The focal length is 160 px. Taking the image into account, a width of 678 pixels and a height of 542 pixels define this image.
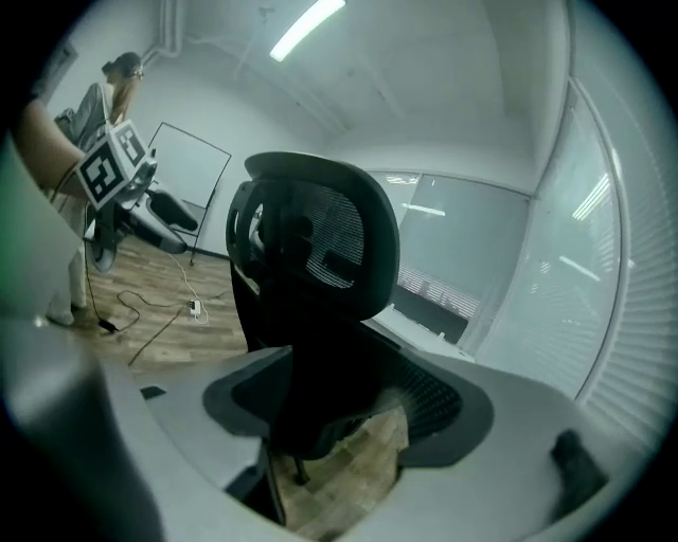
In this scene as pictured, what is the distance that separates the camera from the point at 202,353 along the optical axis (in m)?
0.879

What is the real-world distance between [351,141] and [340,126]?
21.75 inches

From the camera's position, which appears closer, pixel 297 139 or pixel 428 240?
pixel 428 240

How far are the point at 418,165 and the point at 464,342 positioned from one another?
208.8 centimetres

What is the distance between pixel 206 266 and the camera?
2.064 meters

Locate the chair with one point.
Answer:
(314, 265)

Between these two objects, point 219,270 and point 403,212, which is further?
point 219,270

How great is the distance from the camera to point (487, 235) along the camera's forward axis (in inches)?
46.61

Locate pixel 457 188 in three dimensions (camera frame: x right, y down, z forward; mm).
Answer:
(1258, -896, 1420)

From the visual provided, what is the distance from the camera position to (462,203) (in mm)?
1369

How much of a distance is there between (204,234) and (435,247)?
343.7cm

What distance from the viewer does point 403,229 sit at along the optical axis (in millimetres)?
1730

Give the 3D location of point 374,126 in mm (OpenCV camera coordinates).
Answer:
(612, -2739, 2399)

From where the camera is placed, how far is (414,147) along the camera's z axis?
5.975 ft

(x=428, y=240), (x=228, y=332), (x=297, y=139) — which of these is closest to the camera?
(x=228, y=332)

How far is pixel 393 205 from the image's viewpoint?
1863 millimetres

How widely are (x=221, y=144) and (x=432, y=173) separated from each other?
10.696 feet

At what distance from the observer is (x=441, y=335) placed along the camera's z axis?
1.269 m
